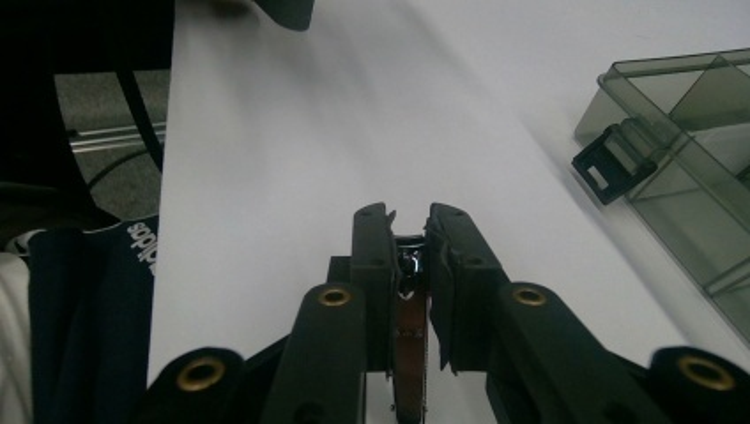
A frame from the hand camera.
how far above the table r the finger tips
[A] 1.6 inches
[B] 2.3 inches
A
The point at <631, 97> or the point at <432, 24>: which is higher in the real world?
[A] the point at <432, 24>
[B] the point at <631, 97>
B
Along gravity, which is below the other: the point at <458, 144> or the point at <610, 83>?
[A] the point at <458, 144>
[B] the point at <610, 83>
A
